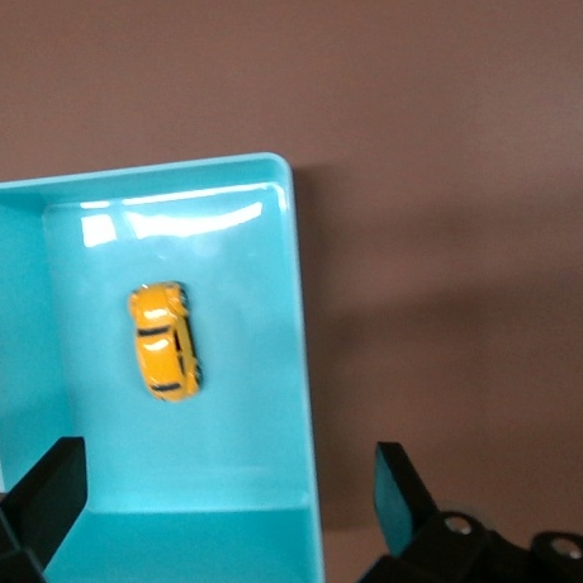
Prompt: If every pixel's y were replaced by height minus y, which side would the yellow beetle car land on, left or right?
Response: Left.

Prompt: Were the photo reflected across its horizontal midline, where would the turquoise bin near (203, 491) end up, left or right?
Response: Left.

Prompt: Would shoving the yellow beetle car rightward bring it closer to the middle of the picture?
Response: Yes.

